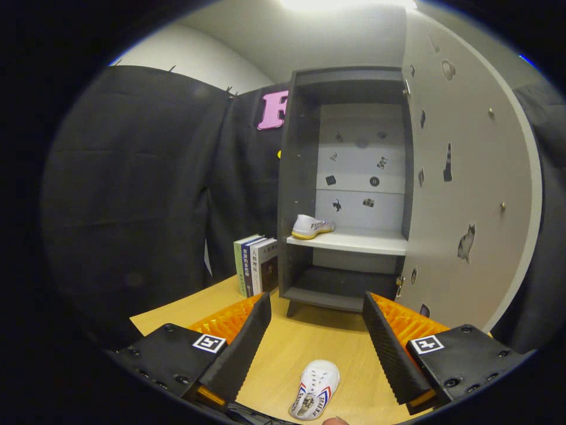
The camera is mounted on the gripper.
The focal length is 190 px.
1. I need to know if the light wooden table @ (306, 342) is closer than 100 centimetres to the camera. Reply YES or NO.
YES
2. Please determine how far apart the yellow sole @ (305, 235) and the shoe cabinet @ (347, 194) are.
roughly 28.7 centimetres
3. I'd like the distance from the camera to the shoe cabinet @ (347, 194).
roughly 68.4 centimetres
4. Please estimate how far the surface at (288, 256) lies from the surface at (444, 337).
roughly 50.8 centimetres
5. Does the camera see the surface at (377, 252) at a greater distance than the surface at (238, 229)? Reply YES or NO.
NO
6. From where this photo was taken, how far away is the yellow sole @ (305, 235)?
roughly 51.7 centimetres
